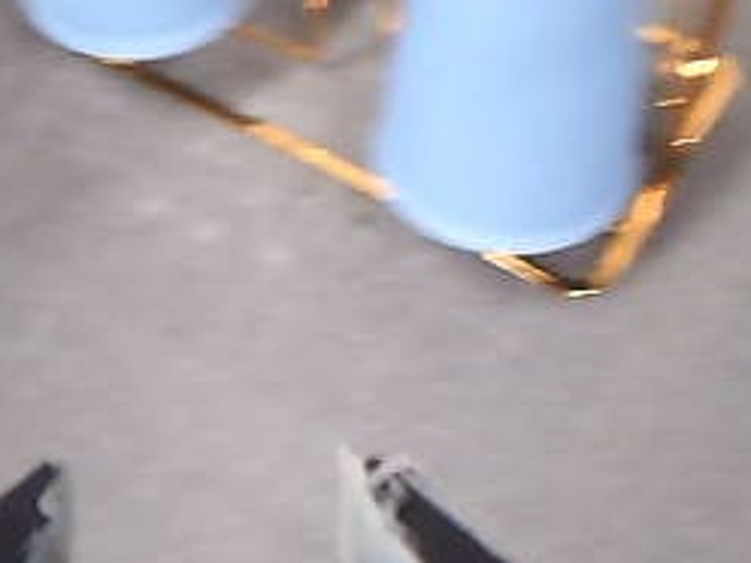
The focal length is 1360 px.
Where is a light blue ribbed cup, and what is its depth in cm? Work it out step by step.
Pixel: (513, 107)
Endpoints: (403, 31), (639, 42)
Size in pixels = √((639 - 403)² + (42 - 31)²) = 236 px
Real size ≈ 6.4 cm
Depth = focal length × real size / size in pixels = 1360 × 6.4 / 236 = 36.9 cm
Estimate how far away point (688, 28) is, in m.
0.523
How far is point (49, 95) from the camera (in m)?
0.515
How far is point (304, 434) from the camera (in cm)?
42.7
